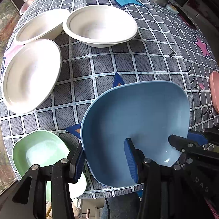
i need the depth for the green plate at (41, 151)
In meters, please. Around 0.164 metres.
does the camera sit more than 0.3 metres from the table at (135, 60) No.
Quick one: depth of the spot at (34, 120) in meters? Around 0.167 metres.
How much distance separates the camera from the spot at (97, 76) in meters? Around 0.187 metres.
Need depth of the spot at (81, 110) from the camera. In meters, please. Around 0.182 metres.
How far does the spot at (62, 34) lie from the point of view of this shot in meters? Around 0.181 metres.
How far is the spot at (65, 51) from where the picture was taken in meters? Around 0.181 metres.
